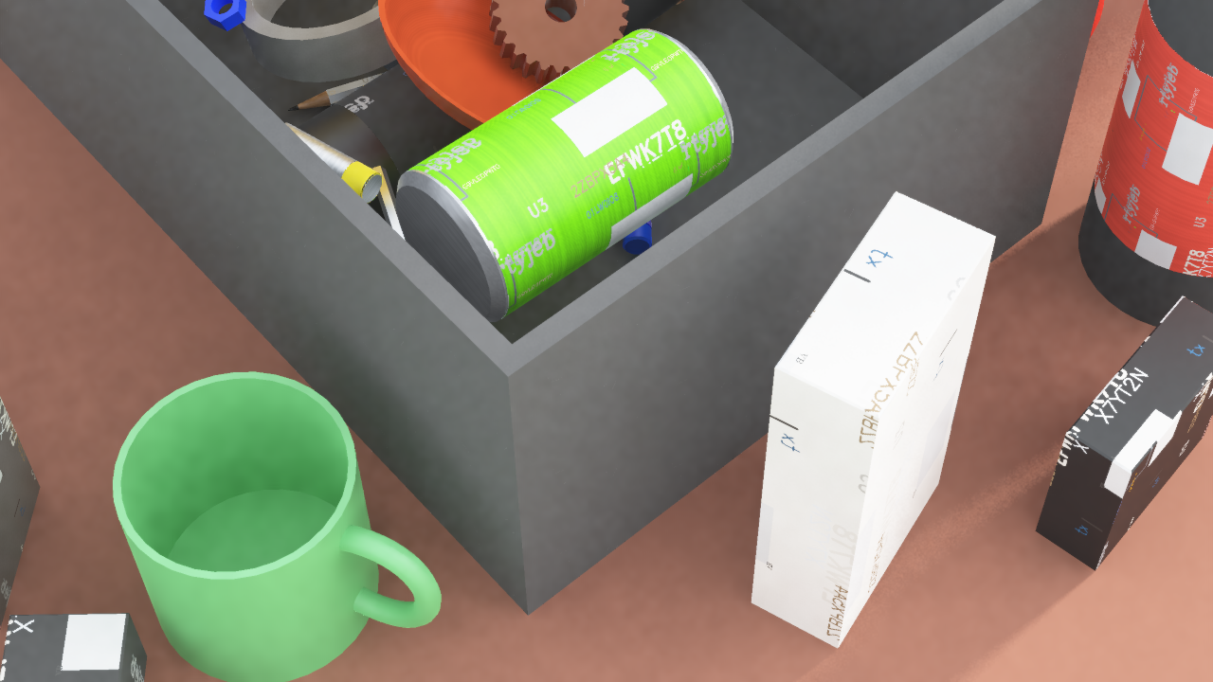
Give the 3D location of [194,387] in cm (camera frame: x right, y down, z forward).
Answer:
(-15.6, 1.8, 80.2)

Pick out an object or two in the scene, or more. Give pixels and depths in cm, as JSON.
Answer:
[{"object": "can", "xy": [567, 171], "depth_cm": 78.3}]

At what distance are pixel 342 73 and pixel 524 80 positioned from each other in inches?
3.24

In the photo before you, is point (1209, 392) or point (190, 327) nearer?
point (1209, 392)

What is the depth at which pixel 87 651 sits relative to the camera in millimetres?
792

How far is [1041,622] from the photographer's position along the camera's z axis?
2.748 feet

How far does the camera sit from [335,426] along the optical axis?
79.6cm

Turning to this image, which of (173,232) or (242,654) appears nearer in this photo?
(242,654)

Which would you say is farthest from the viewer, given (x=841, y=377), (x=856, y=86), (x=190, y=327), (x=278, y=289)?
(x=856, y=86)

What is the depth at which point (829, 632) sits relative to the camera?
82.5 cm

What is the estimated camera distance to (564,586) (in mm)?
848

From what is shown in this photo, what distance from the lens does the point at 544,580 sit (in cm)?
83.0

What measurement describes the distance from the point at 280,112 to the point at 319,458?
21.9 centimetres

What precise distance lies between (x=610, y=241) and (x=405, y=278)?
10.9 centimetres

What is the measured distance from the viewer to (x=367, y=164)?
2.955 feet

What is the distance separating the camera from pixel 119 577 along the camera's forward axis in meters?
0.853

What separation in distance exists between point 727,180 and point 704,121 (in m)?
0.155

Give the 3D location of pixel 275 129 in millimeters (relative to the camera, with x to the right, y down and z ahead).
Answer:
(-120, -77, 765)
